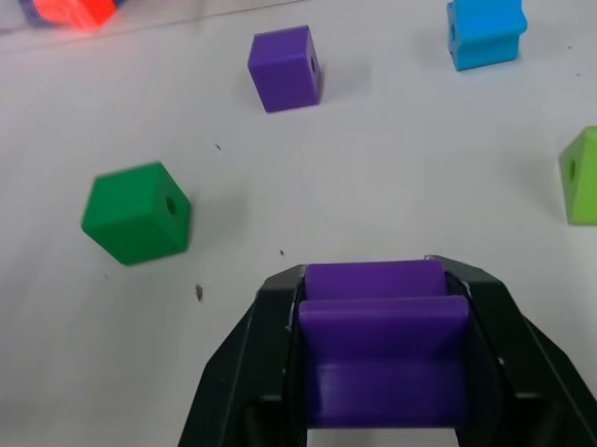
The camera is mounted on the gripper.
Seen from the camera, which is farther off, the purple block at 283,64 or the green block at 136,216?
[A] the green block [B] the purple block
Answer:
[B]
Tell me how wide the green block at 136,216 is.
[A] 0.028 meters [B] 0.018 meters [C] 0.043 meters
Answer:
[C]
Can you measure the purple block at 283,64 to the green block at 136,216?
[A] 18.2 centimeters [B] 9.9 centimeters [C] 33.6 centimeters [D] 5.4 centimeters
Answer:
[B]
